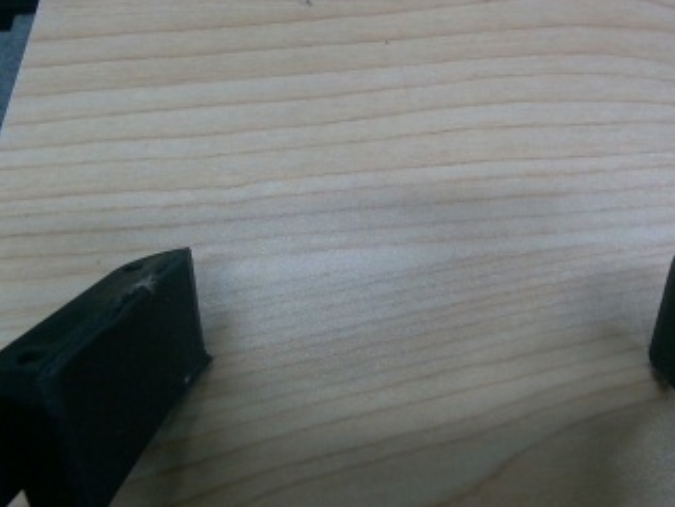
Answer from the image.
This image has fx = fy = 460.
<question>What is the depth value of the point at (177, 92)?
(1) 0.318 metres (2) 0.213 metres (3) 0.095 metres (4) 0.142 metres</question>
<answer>4</answer>
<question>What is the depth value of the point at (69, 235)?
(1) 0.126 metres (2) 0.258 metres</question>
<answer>1</answer>
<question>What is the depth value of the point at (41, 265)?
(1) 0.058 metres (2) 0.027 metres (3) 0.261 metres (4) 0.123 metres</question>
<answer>4</answer>
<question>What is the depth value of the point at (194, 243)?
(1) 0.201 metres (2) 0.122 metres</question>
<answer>2</answer>
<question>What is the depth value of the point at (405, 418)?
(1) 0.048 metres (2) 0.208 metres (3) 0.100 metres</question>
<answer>3</answer>
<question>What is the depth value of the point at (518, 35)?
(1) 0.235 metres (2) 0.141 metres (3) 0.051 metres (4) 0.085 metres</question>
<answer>2</answer>
